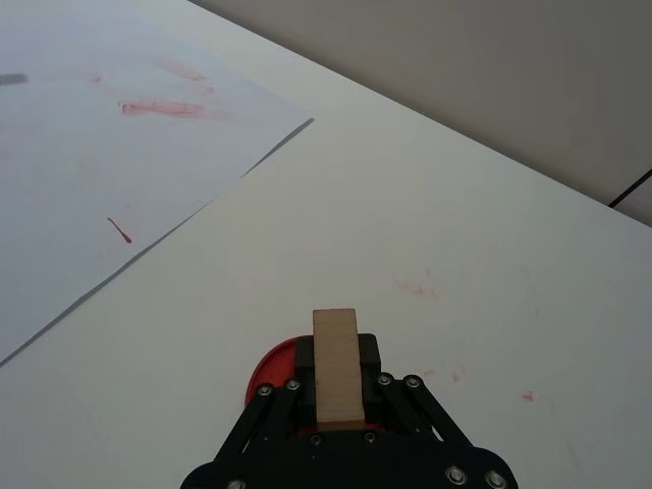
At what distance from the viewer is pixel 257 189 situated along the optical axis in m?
0.268

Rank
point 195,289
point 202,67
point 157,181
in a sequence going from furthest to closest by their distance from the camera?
point 202,67 → point 157,181 → point 195,289

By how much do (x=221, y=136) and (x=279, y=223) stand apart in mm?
84

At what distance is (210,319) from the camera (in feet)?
0.700

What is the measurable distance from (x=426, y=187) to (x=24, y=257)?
26.2 cm

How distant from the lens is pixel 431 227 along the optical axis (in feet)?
0.947

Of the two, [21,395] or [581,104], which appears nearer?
[21,395]

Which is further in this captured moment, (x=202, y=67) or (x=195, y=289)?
(x=202, y=67)

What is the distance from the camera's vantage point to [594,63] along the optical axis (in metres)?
0.312

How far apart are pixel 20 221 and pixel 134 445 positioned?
0.139 meters

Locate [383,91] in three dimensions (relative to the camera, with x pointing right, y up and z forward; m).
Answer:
(0.054, 0.150, 0.389)

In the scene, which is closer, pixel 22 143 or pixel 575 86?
pixel 22 143

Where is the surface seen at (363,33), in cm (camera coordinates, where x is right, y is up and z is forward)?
(3.2, 19.1, 35.9)

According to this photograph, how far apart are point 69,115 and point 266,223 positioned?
152mm

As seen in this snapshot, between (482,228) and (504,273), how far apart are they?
3.9cm

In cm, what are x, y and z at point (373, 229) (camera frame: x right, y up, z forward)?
(3.1, 1.0, 27.4)

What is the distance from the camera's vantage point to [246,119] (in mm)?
302

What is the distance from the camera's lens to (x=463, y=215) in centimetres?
30.4

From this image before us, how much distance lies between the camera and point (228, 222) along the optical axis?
24.8 cm

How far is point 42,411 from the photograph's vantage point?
0.173 metres

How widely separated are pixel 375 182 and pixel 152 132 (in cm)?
16.1

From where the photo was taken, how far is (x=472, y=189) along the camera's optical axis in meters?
0.324

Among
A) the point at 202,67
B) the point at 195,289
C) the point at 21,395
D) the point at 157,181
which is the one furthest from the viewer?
the point at 202,67
